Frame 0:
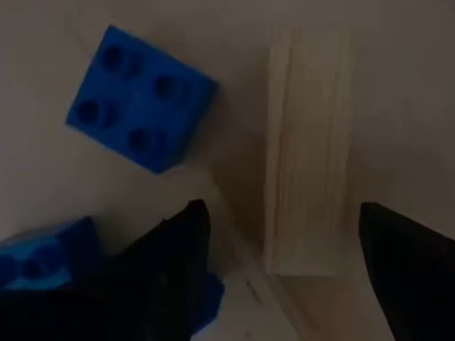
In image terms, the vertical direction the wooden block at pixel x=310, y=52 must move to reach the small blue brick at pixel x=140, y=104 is down.
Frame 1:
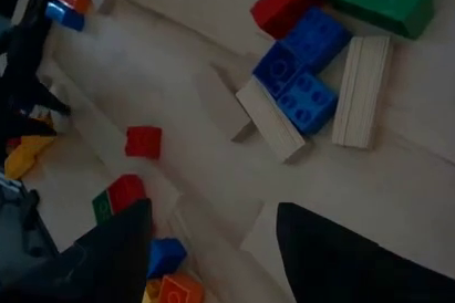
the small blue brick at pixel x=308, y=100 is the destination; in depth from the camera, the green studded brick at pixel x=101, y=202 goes closer
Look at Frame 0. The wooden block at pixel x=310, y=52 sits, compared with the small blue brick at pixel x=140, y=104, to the right in the photo.
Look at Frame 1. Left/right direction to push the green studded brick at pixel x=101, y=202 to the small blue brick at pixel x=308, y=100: right.
